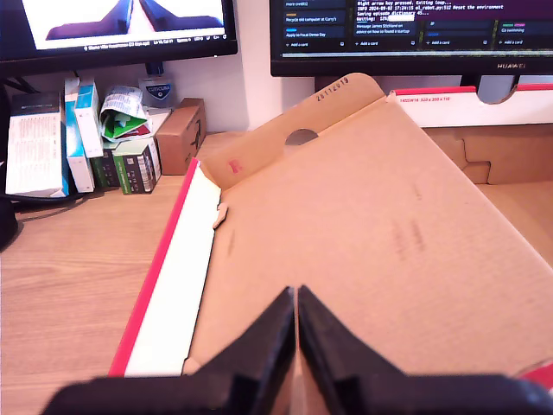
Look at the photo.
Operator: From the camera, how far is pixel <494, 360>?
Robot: about 14.1 cm
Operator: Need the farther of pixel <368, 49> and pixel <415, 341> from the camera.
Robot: pixel <368, 49>
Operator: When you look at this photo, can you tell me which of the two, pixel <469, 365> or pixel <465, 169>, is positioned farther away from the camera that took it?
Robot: pixel <465, 169>
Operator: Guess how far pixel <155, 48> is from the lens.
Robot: about 46.6 cm
